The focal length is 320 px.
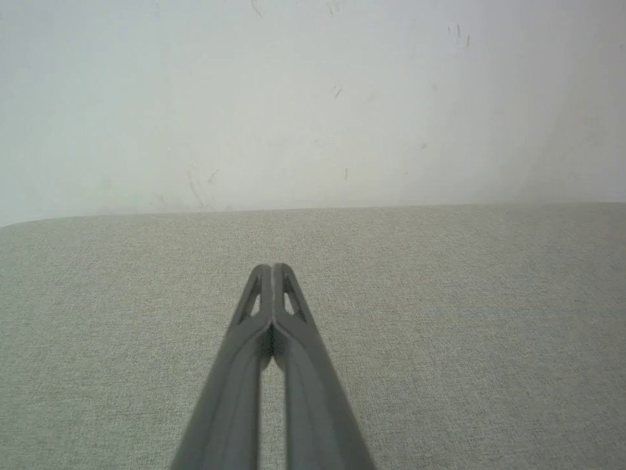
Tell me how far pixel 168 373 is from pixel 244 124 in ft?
1.28

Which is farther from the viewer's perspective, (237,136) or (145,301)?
(237,136)

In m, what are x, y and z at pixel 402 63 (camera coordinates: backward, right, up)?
(-0.474, 0.129, 0.251)

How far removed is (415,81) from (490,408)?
44.5cm

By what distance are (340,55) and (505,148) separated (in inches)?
13.44

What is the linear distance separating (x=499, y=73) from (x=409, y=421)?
52.3 cm

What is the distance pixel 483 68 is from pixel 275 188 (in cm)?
37.5

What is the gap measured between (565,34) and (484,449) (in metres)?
0.58

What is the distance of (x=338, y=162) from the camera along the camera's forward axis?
55.8cm

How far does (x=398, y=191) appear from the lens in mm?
608

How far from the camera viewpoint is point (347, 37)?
17.40 inches

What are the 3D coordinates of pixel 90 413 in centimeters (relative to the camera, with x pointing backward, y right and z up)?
(-18.9, -14.0, -11.3)

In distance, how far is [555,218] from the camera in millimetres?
433

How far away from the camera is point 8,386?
0.20 meters

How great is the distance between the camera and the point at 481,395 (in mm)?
217

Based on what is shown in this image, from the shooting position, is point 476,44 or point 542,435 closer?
point 542,435

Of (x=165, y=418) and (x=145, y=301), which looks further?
(x=145, y=301)

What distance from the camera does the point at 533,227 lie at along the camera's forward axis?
1.335 ft

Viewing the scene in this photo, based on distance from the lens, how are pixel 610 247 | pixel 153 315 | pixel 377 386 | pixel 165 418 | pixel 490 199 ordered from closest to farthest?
pixel 165 418 → pixel 377 386 → pixel 153 315 → pixel 610 247 → pixel 490 199

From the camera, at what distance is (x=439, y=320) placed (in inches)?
10.47

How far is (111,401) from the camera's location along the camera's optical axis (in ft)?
0.64

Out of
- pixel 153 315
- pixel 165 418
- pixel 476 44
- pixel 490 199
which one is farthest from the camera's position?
pixel 490 199

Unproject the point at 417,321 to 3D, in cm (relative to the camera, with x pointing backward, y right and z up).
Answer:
(-26.4, 8.1, -6.9)
